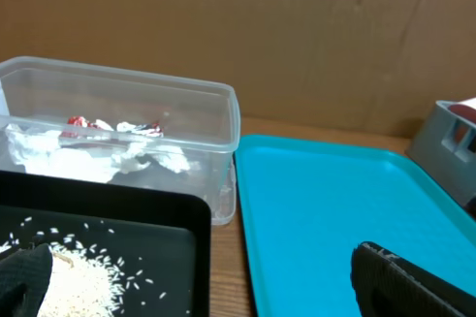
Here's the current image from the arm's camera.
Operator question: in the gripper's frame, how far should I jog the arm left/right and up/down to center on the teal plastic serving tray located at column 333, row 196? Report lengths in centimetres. right 17.8 centimeters, then down 18.5 centimeters
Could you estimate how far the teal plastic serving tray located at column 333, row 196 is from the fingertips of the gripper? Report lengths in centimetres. 38.7 centimeters
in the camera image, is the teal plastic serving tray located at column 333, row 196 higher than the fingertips yes
